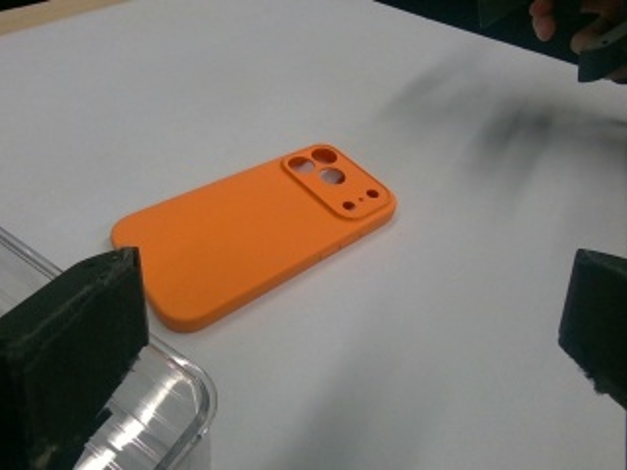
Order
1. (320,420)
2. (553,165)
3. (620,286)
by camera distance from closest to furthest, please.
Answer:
(620,286) < (320,420) < (553,165)

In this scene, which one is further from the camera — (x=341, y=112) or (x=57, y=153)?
(x=341, y=112)

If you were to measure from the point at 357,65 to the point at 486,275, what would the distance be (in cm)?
25.7

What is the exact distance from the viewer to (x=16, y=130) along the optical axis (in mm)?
271

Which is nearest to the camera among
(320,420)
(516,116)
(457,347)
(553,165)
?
(320,420)

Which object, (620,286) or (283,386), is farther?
(283,386)

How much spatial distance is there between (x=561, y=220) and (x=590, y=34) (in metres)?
0.14

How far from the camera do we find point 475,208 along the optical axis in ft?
0.93

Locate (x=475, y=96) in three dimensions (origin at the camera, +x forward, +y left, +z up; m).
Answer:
(0.402, -0.153, 0.131)

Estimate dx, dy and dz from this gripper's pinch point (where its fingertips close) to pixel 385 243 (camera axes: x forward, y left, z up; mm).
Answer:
(136, -32, 2)

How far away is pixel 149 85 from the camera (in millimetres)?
332

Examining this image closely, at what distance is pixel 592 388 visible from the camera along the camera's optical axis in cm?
20.3

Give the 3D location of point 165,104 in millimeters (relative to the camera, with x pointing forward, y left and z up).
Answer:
(315, 110, 97)

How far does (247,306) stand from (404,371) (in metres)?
0.08

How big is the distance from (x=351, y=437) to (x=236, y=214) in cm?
12.5

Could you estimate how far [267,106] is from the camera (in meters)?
0.34

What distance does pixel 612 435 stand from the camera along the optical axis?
188 mm

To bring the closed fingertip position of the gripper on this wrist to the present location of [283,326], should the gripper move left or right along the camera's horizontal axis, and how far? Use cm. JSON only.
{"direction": "left", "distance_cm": 2.5}

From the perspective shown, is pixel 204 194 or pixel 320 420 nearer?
pixel 320 420

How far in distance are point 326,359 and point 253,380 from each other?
3.4cm

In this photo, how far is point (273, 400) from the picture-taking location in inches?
6.93

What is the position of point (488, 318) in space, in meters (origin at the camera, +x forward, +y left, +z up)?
(0.223, -0.092, -0.044)

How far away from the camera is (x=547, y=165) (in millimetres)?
337

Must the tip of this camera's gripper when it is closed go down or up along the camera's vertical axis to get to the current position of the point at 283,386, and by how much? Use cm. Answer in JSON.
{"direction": "down", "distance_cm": 5.7}

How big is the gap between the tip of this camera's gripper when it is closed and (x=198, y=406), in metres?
0.10

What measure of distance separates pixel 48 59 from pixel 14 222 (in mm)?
186

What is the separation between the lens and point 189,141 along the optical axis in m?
0.29
